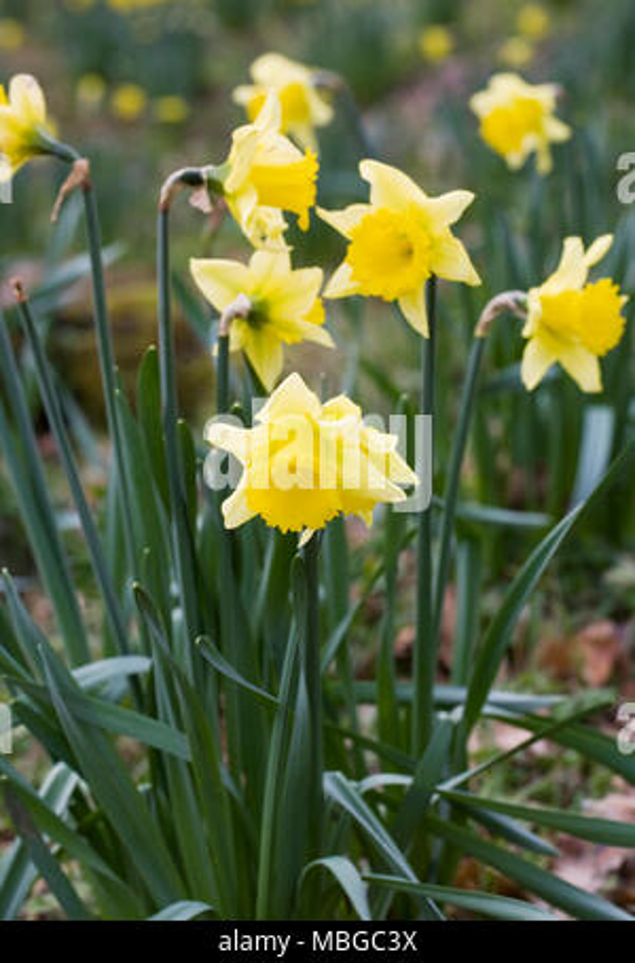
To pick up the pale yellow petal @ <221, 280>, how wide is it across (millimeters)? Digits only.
19
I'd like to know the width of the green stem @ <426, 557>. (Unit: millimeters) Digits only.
6
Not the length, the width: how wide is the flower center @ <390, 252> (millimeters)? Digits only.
35
